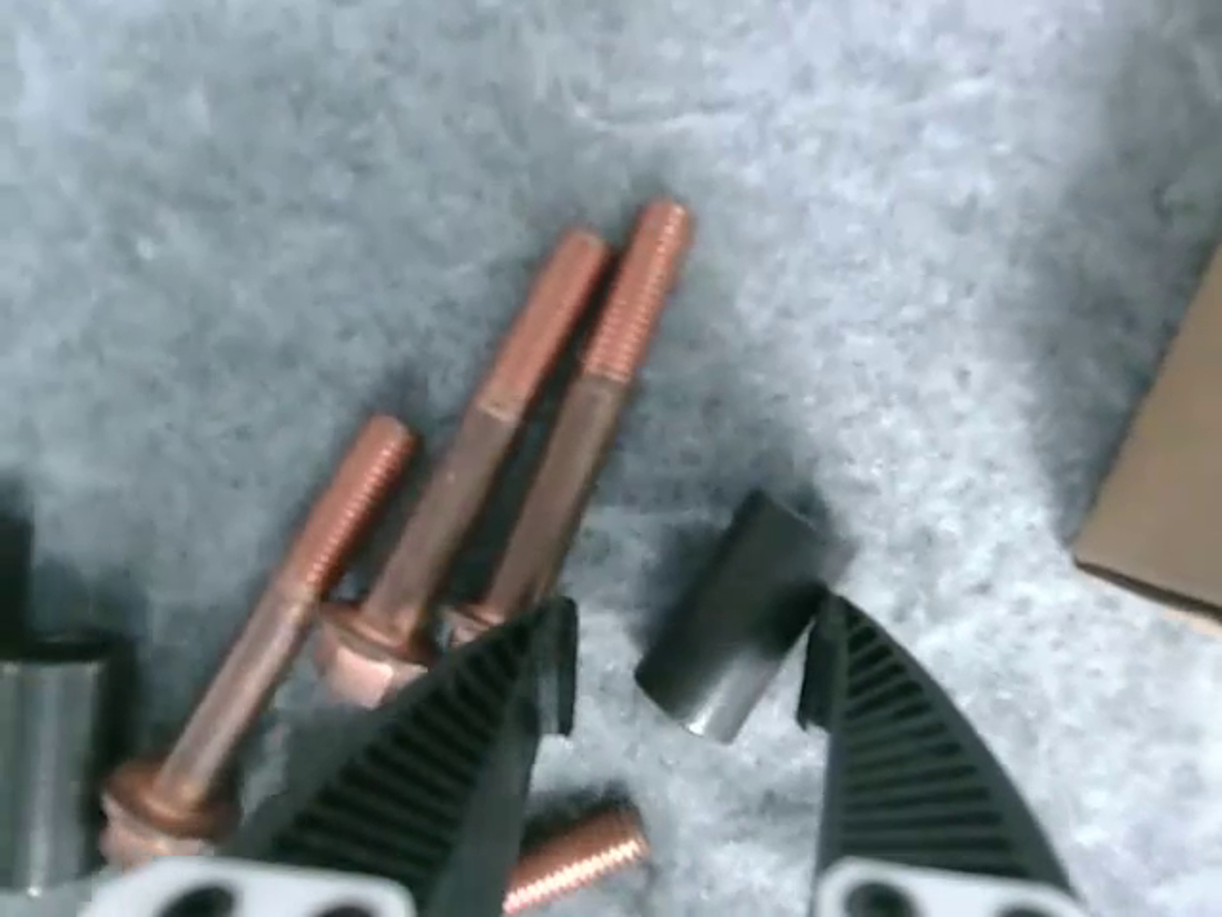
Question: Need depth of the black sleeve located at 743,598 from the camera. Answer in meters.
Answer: 0.125 m.

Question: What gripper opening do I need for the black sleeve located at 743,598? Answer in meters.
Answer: 0.017 m.

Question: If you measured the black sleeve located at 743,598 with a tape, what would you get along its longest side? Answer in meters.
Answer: 0.035 m.

